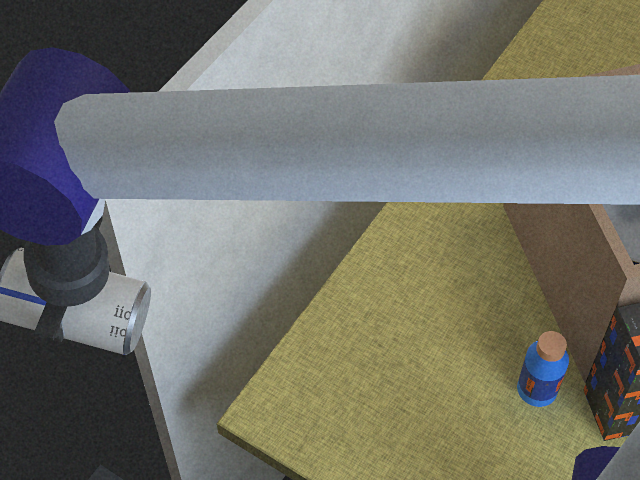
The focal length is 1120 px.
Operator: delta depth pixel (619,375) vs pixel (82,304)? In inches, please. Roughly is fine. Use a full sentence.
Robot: Pixel (619,375) is more remote from the camera than pixel (82,304) by 8 in.
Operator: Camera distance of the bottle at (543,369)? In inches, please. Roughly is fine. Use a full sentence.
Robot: By my estimate, the bottle at (543,369) is 47 in from the camera.
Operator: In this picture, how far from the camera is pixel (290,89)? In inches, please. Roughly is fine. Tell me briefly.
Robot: The camera is separated from pixel (290,89) by 27 in.
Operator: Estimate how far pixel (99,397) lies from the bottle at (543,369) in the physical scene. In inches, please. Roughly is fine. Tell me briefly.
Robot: Straight-line distance, the bottle at (543,369) to pixel (99,397): 41 in.
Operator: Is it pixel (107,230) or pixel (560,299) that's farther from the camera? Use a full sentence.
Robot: Between pixel (107,230) and pixel (560,299), the more distant from the lens is pixel (560,299).
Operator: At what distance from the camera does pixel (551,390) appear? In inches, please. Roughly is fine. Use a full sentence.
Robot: Seen from the camera, pixel (551,390) lies at a depth of 49 in.
